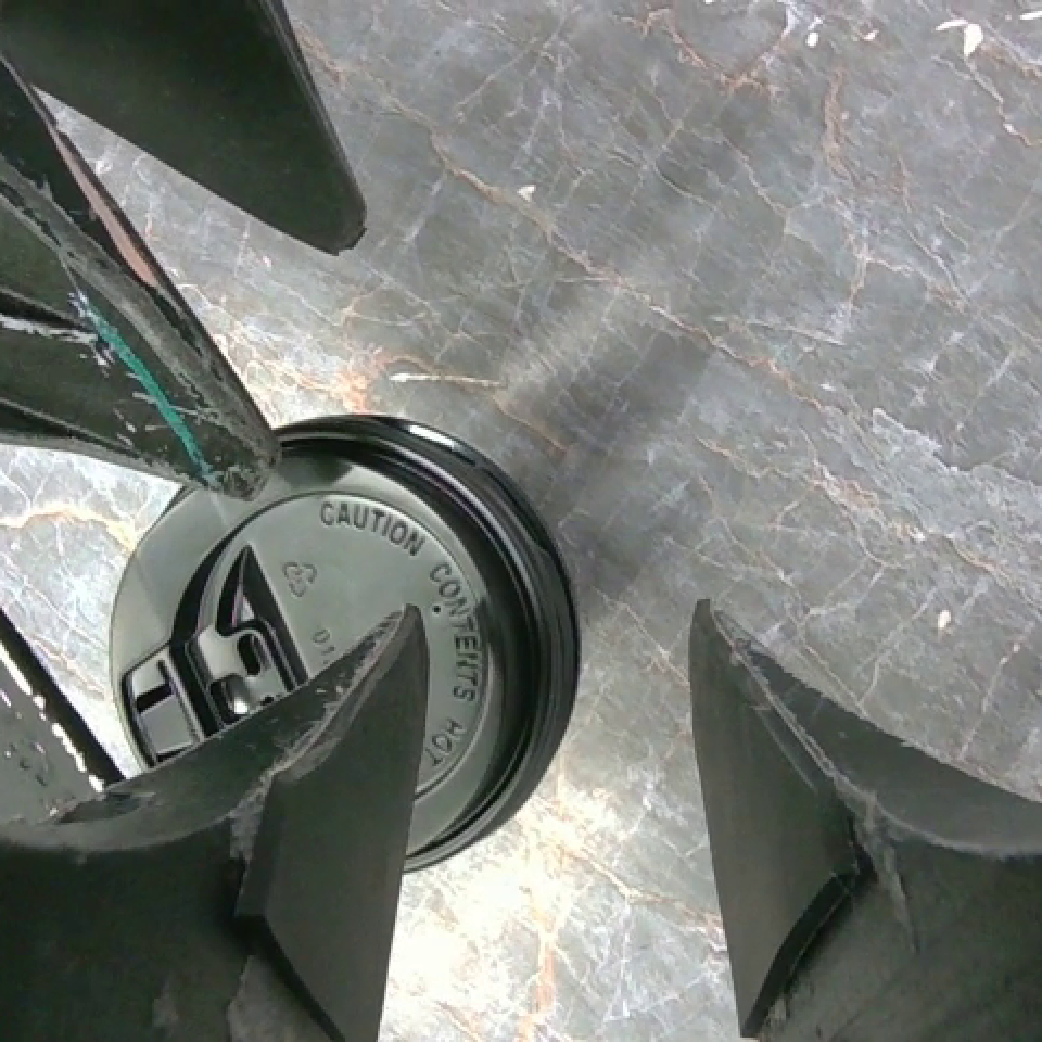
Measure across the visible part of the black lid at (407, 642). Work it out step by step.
Real size ≈ 8.6 cm
Opposite edges: (144, 538), (570, 707)
Size in the image = √((570 - 144)² + (707 - 538)²) = 458 px
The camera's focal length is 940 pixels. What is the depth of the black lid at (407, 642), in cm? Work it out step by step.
Distance = focal length · real size / size in the image = 940 · 8.6 / 458 = 17.7 cm
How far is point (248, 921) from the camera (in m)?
0.06
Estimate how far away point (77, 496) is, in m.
0.30
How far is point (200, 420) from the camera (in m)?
0.14
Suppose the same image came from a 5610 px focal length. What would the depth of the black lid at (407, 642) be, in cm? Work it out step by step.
Distance = focal length · real size / size in the image = 5610 · 8.6 / 458 = 105.3 cm
